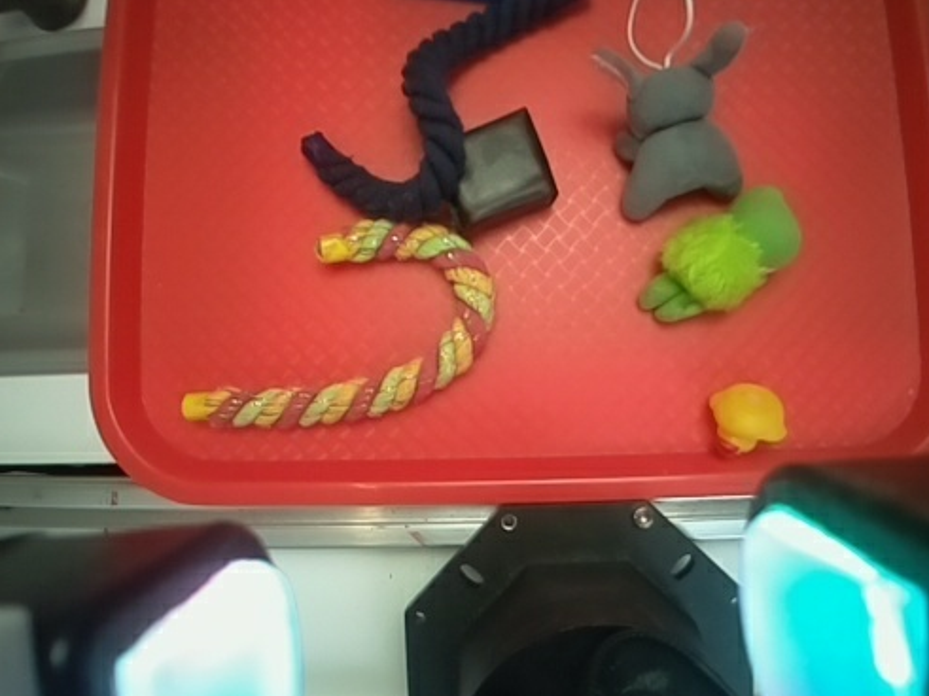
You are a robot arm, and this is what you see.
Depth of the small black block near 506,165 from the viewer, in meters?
0.270
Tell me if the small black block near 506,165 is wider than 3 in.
No
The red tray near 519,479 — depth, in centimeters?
27.3
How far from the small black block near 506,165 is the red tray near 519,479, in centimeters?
13.7
